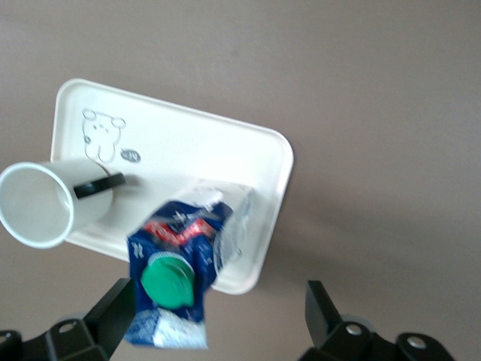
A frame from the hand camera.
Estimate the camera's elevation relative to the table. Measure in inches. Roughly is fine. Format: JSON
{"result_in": 14}
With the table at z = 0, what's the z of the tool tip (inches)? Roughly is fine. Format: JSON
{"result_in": 8}
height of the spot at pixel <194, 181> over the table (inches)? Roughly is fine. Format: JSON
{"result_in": 0}
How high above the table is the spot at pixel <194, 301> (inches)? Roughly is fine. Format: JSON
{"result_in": 8}
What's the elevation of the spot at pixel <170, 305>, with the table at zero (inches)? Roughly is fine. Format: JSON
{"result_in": 8}
